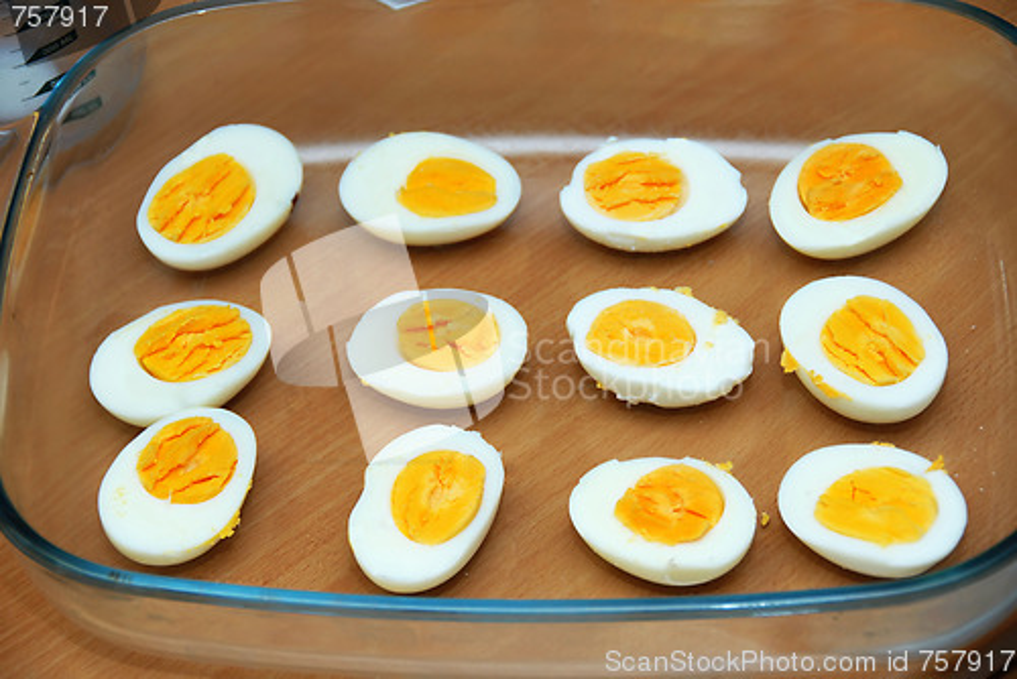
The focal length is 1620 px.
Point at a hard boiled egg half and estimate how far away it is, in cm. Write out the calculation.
Position in the image: (653, 194)
Endpoints: (560, 198), (745, 192)
Apparent size = sqrt((745 - 560)**2 + (198 - 192)**2) = 185 px
Real size ~ 5.5 cm
Depth = focal length * real size / apparent size = 1620 * 5.5 / 185 = 48.2 cm
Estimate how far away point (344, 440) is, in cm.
45.0
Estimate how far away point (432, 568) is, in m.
0.402
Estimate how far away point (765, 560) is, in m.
0.413
